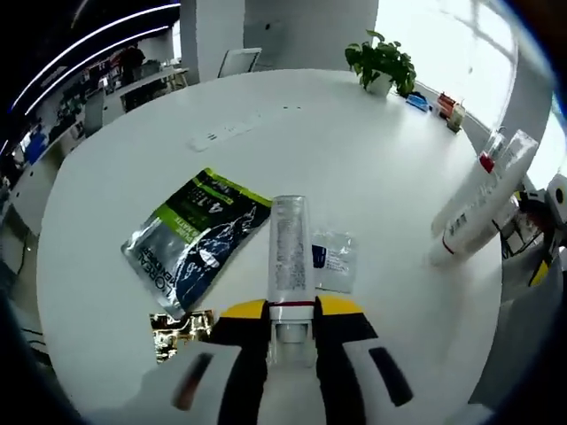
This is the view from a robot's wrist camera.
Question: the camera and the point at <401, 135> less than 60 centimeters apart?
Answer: yes

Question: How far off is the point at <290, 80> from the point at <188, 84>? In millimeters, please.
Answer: Between the point at <188, 84> and the point at <290, 80>, the distance is 2366 millimeters.

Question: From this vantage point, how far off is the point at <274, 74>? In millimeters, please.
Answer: The point at <274, 74> lies at roughly 729 millimeters from the camera.

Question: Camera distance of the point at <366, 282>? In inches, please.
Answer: The z-distance from the camera to the point at <366, 282> is 6.3 inches.

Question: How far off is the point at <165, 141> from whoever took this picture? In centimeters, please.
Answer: In this image, the depth of the point at <165, 141> is roughly 29.3 centimeters.

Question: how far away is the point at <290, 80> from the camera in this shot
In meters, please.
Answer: Relative to the camera, the point at <290, 80> sits at a depth of 0.657 meters.

